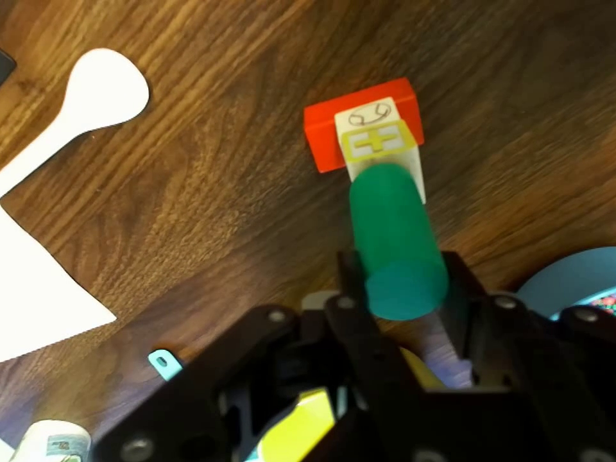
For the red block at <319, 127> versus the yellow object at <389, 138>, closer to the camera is the yellow object.
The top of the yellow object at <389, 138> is eight centimetres above the tabletop.
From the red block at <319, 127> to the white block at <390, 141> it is six centimetres.
